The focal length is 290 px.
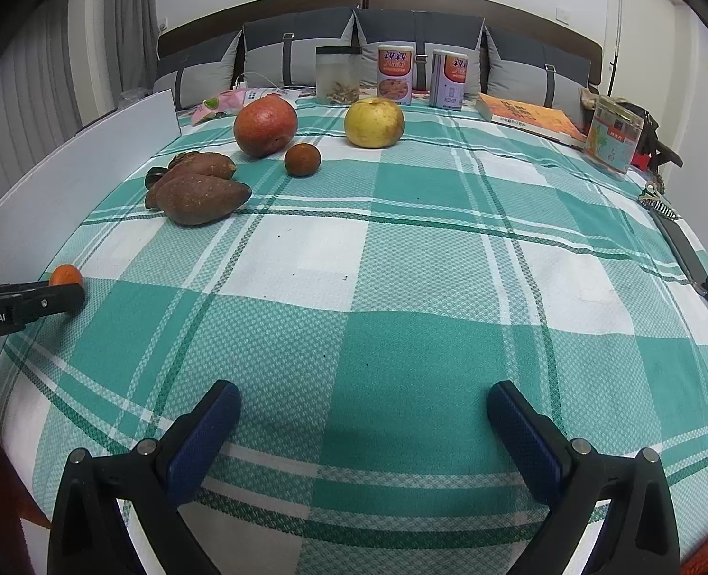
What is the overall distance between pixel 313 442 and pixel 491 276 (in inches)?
4.90

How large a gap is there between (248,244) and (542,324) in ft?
0.577

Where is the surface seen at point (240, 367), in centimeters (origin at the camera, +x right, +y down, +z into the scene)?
(-5.0, 3.4, 11.7)

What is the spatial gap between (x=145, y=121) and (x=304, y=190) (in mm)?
349

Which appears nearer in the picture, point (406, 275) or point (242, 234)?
point (406, 275)

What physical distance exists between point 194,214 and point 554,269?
9.62 inches

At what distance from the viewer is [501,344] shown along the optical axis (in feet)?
0.398

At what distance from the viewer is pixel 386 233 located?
0.179 meters

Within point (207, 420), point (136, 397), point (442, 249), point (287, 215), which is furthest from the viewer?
point (287, 215)

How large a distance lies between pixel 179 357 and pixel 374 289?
10.2 centimetres

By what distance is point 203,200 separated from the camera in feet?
0.575

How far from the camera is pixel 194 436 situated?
0.069 m

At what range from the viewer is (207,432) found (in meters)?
0.077

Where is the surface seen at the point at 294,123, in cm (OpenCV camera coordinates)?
(-6.1, -16.7, 25.9)

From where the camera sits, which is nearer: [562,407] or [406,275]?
[562,407]

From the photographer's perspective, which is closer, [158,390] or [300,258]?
[158,390]

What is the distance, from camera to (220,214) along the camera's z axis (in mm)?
187

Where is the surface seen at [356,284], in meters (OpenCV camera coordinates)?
(0.001, -0.002, 0.149)

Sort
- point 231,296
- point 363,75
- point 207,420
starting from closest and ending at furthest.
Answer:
point 207,420
point 231,296
point 363,75

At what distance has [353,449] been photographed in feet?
0.307

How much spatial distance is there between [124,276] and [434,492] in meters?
0.223

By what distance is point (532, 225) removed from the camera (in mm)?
188

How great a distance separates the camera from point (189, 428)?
0.071 m
